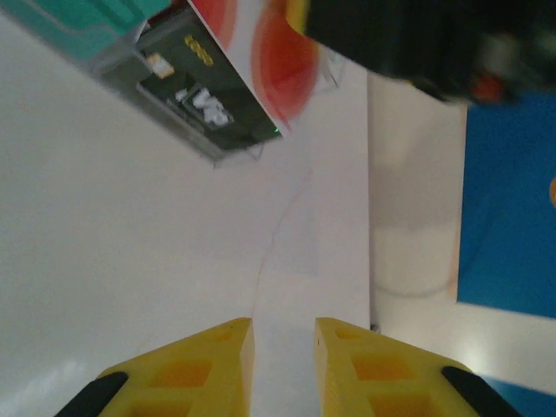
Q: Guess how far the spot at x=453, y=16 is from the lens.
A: 3.9 inches
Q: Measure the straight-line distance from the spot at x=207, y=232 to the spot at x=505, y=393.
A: 23.8 inches
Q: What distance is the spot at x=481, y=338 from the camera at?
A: 21.7 inches
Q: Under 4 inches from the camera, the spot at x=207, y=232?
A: no
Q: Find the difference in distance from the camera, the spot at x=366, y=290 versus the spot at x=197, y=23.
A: 16.7 inches
